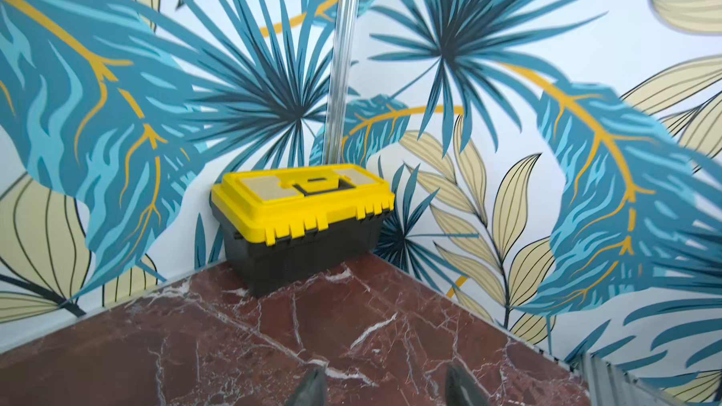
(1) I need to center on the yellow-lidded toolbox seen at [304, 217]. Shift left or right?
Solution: left
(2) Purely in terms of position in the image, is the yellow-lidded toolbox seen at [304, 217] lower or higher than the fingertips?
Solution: higher
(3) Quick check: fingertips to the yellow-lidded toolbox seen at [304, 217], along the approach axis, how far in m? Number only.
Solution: 0.368
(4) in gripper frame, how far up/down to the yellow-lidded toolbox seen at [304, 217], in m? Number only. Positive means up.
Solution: -0.118
